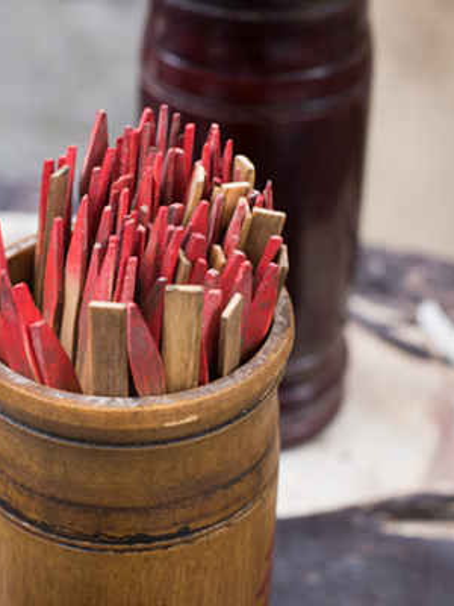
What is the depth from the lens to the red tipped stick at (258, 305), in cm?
64.5
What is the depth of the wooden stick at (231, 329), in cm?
63.3
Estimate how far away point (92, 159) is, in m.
0.664
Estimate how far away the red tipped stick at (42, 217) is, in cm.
65.5
